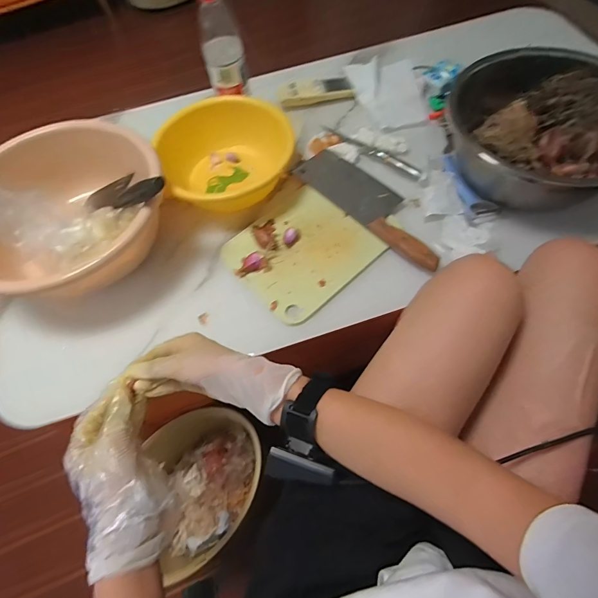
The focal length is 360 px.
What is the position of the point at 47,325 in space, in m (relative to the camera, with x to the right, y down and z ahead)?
(-0.351, 0.036, 0.507)

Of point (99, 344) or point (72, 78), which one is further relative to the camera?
point (72, 78)

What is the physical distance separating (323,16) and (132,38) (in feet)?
2.926

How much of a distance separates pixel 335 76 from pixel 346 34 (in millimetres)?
1480

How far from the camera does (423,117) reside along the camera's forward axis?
63.8 centimetres

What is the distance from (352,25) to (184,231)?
179.3 centimetres

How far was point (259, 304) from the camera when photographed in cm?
51.4

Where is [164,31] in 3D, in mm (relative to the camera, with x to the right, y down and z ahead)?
(-604, -1197, 1629)

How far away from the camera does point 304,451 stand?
1.175ft

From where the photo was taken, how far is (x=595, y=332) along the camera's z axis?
37.0 cm

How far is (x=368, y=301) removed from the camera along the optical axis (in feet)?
1.662

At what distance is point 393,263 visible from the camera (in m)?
0.517

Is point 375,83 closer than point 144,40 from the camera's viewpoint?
Yes

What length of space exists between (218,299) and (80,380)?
0.206 metres

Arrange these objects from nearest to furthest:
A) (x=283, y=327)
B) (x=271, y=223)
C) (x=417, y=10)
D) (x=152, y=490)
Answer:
(x=152, y=490)
(x=283, y=327)
(x=271, y=223)
(x=417, y=10)

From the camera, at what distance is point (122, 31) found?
155.8cm

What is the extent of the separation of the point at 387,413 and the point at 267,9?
2028mm

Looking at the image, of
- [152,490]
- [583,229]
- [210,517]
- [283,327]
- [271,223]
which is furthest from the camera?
[583,229]

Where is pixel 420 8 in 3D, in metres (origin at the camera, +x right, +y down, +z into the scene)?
(0.535, -1.277, 1.595)

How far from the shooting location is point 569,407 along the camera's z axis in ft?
1.200

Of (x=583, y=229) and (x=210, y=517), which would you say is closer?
(x=210, y=517)

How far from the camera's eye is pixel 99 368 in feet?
1.593

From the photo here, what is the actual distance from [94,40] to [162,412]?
5.892 ft
